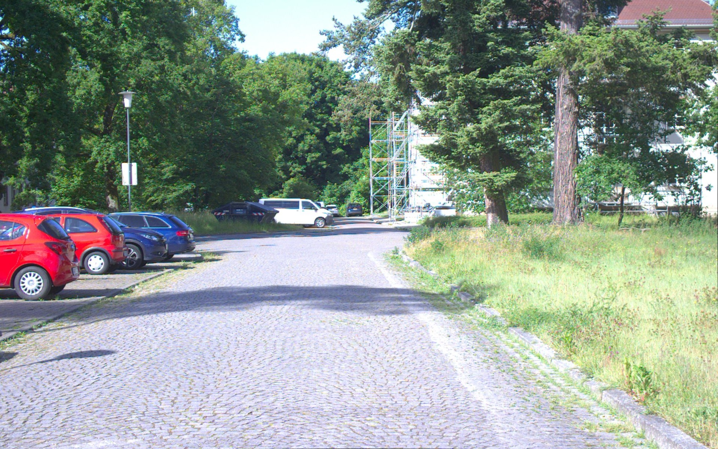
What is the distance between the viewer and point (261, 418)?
30.4ft

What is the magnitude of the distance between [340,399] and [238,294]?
1205 centimetres

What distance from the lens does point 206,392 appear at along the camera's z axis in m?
10.5

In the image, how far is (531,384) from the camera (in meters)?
11.4

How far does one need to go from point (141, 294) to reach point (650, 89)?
23697mm

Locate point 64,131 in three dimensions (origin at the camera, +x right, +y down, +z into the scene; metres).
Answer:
(-11.83, -3.54, 51.96)

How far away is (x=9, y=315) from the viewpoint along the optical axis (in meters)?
19.2

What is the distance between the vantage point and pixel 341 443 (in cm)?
840

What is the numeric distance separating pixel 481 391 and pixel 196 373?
2.60 metres

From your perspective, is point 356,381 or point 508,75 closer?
point 356,381

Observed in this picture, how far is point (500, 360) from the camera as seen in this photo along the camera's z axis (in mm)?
12987

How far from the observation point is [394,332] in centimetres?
1521

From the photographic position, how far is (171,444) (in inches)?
333

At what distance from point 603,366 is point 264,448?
13.2ft

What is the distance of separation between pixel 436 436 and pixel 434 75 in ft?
116

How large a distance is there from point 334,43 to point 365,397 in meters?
39.8

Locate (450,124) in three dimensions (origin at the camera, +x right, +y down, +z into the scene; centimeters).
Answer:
(325, -328, 4427)

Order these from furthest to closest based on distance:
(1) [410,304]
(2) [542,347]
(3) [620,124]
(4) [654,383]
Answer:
(3) [620,124] > (1) [410,304] > (2) [542,347] > (4) [654,383]

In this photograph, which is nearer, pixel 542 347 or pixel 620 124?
pixel 542 347

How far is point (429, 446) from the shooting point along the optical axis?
27.4 ft

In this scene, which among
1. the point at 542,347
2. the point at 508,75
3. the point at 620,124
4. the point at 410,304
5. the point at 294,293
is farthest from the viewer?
the point at 620,124

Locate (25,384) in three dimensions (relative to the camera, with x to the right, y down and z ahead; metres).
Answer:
(-2.95, 1.45, 11.42)

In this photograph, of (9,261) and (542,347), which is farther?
(9,261)
